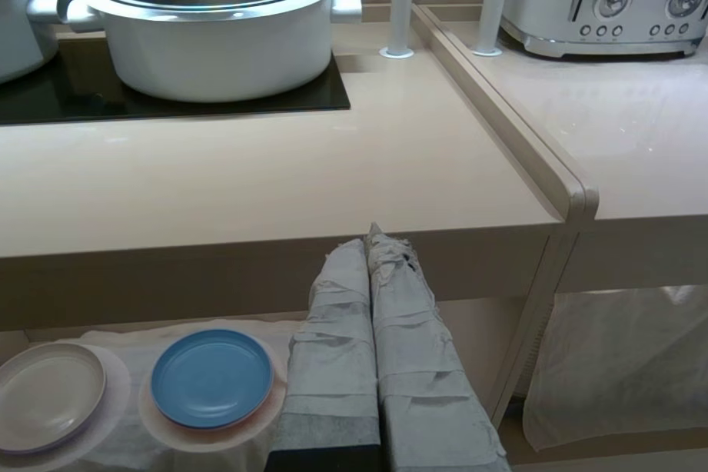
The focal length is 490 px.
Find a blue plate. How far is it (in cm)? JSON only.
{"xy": [213, 370], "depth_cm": 80.5}
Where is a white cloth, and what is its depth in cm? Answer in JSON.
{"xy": [667, 358], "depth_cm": 76.9}
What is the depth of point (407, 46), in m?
0.772
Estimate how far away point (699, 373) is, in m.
0.784
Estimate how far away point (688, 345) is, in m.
0.752
